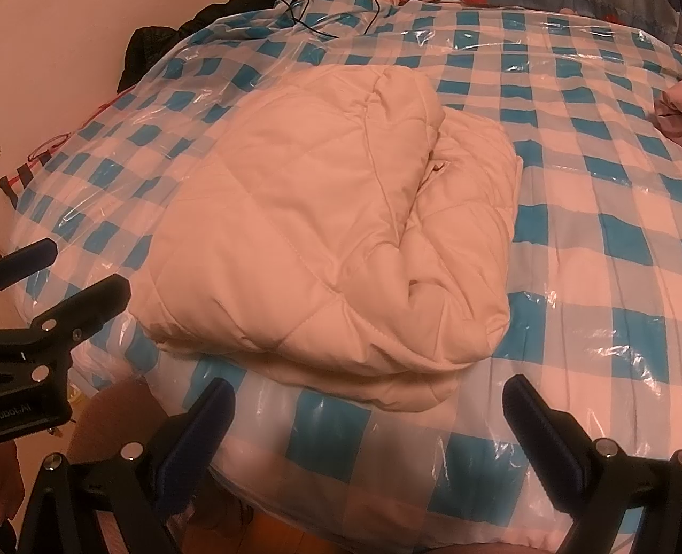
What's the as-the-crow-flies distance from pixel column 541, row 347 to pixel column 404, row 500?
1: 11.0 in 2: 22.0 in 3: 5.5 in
3
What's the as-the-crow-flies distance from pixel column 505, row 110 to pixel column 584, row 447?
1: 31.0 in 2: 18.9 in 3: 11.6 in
2
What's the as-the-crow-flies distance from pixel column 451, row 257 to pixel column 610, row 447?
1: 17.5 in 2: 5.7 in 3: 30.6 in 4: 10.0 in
2
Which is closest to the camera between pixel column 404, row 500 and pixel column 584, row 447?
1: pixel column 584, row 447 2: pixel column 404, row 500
1
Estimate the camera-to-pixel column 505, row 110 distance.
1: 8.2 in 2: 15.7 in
2
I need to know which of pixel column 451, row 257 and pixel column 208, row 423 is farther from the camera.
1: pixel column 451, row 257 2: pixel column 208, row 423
1
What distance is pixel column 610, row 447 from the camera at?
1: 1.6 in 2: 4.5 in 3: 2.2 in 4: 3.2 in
3
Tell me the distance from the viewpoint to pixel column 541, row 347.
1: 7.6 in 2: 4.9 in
1
